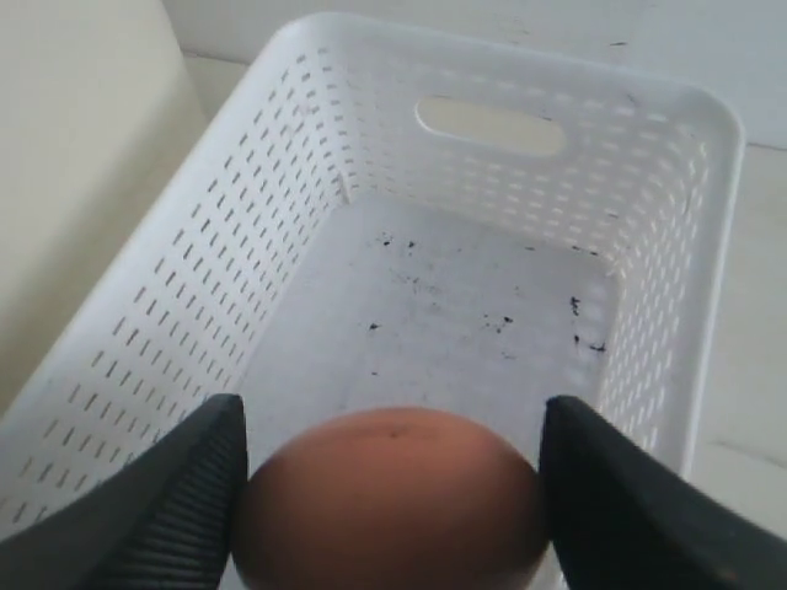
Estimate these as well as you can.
In the comparison of the basket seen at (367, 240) and the egg, the gripper's nearest is the egg.
